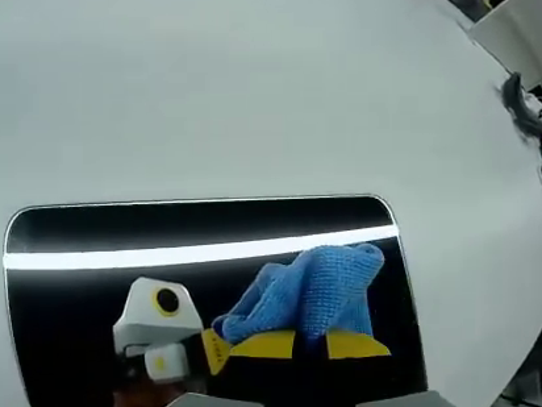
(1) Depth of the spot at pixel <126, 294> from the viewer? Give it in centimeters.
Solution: 10.9 cm
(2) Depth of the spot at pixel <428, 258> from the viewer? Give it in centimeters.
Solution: 18.8 cm
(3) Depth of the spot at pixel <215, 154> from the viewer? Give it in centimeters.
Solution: 15.4 cm
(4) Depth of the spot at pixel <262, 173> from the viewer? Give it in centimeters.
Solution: 16.1 cm
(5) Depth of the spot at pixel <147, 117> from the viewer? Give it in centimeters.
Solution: 14.7 cm
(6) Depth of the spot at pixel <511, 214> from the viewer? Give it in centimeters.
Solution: 28.8 cm
